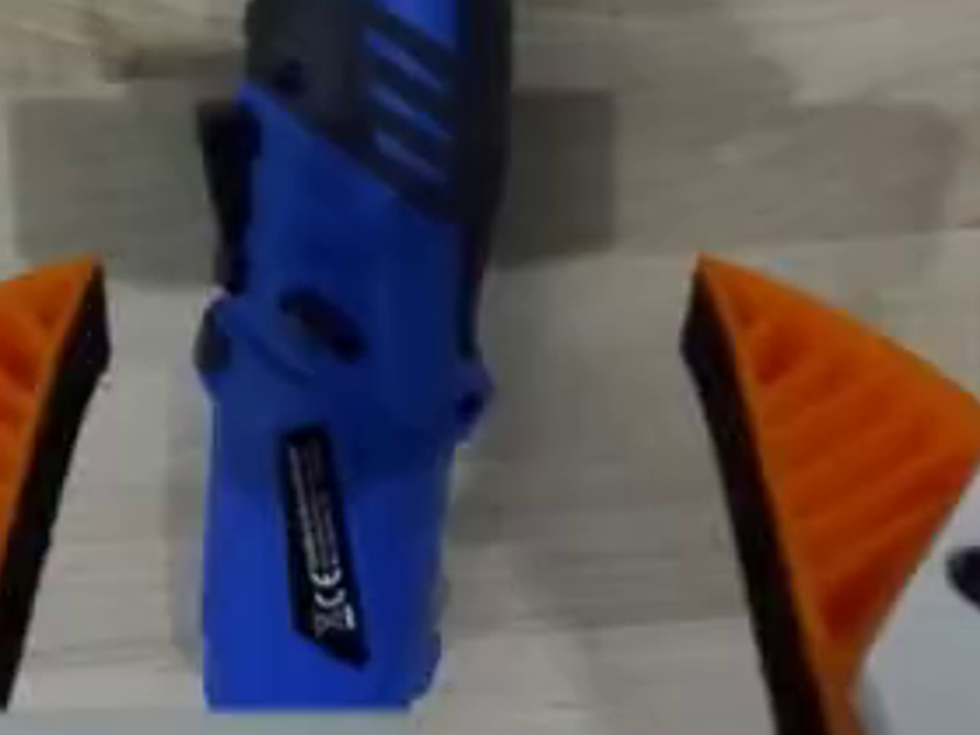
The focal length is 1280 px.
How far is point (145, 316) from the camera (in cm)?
26.3
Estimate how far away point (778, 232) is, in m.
0.26
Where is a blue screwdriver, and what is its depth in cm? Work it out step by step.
Position in the image: (351, 166)
Endpoints: (220, 240), (489, 252)
Size in pixels = √((489 − 220)² + (252 − 240)²) = 269 px
Real size ≈ 4.8 cm
Depth = focal length × real size / size in pixels = 1280 × 4.8 / 269 = 22.8 cm
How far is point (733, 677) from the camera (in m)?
0.30
